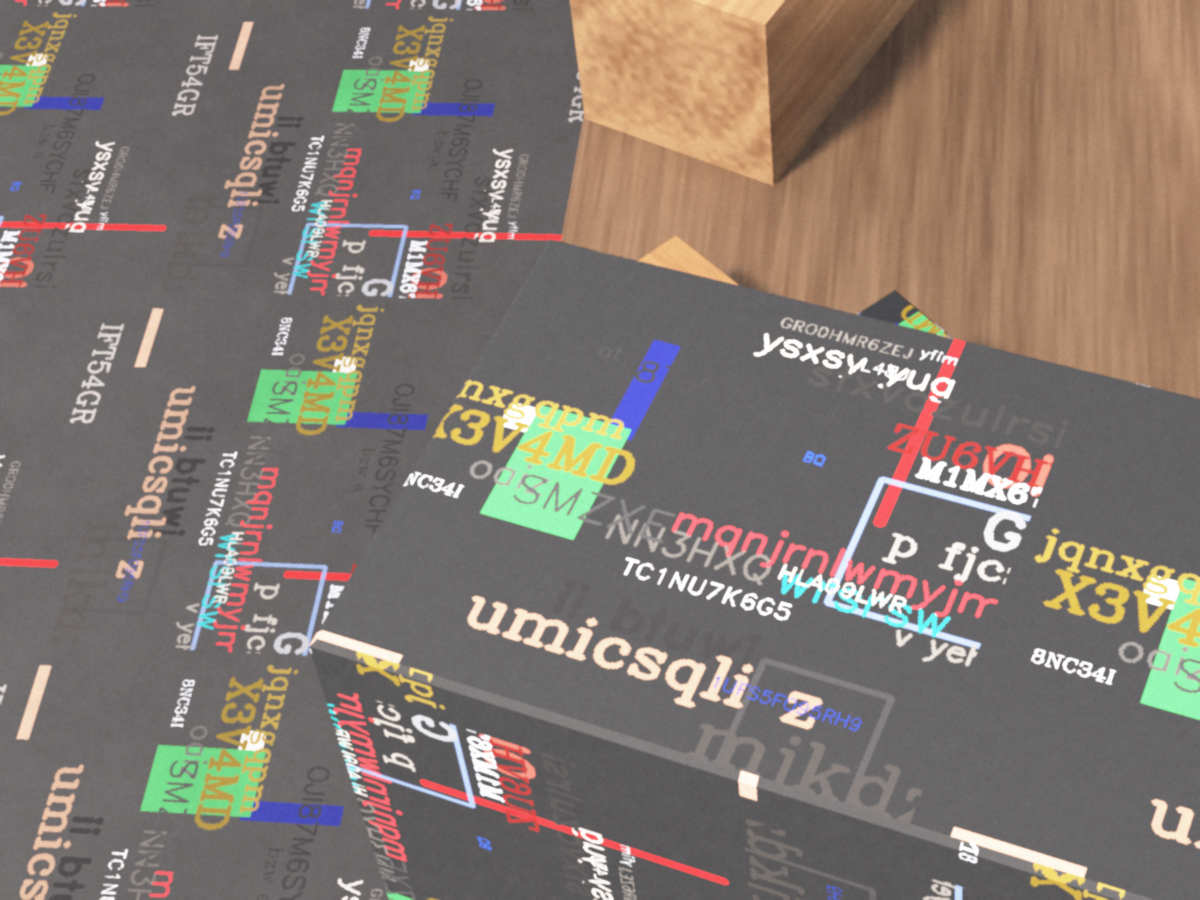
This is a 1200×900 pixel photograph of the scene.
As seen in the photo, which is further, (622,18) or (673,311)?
(622,18)

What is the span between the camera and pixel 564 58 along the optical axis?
6.214 ft

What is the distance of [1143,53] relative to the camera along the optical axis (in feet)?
2.078

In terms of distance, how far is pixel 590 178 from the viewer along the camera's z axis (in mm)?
623

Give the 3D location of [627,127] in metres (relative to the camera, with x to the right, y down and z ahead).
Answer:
(0.007, -0.082, 0.630)

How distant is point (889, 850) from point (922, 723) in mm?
13

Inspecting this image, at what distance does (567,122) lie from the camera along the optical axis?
1.848m

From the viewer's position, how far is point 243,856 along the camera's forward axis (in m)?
1.468

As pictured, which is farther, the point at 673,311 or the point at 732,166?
the point at 732,166

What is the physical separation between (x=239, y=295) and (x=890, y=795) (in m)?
1.550

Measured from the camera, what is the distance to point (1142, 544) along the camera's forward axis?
0.265 m

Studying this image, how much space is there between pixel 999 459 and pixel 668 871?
59 millimetres

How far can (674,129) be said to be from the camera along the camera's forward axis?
620mm

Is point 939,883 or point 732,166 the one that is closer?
point 939,883

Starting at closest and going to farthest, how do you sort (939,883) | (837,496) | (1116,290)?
(939,883) < (837,496) < (1116,290)

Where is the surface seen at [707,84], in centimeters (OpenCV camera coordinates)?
(2.6, -8.9, 60.1)

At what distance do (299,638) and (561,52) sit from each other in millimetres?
564

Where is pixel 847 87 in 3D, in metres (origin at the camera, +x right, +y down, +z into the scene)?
(0.064, -0.093, 0.634)

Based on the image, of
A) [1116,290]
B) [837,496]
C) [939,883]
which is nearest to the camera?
[939,883]

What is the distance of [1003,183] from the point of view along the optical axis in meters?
0.608

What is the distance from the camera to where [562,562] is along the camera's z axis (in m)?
0.270

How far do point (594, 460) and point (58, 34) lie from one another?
177.4 centimetres
